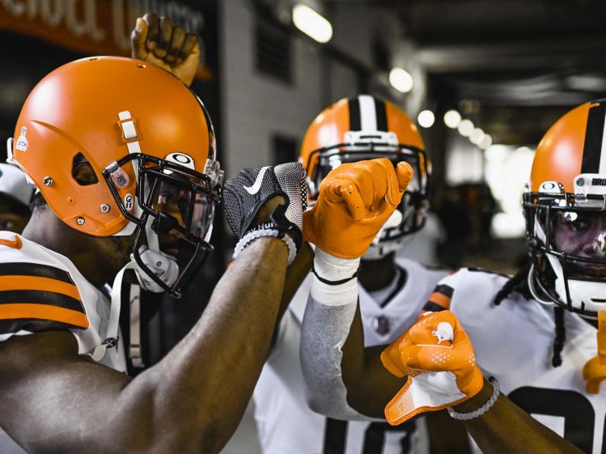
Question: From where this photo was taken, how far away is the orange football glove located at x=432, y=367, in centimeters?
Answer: 122.0 cm

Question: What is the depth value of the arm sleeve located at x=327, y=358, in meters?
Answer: 1.511 m

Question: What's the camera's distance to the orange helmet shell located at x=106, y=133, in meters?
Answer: 1.366 m

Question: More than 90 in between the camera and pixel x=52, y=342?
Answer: no

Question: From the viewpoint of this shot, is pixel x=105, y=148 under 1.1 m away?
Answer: no

